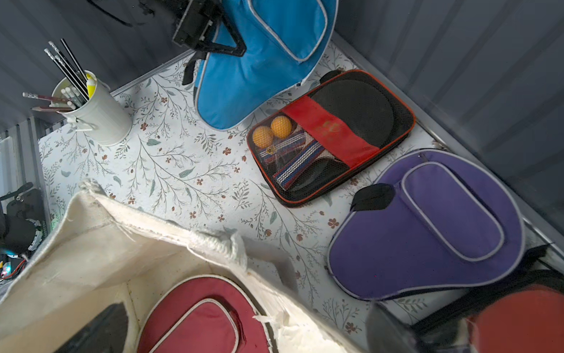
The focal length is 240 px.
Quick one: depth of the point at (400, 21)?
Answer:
Approx. 466 millimetres
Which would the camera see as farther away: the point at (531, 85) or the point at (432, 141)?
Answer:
The point at (432, 141)
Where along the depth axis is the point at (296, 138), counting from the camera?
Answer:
Approx. 452 millimetres
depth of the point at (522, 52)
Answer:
Approx. 348 millimetres
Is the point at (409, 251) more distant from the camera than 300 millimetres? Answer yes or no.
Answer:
Yes
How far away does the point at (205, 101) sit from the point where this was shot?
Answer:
Approx. 371 millimetres
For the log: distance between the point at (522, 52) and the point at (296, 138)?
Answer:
Approx. 300 millimetres
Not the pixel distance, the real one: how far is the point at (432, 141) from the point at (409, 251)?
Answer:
Approx. 200 millimetres
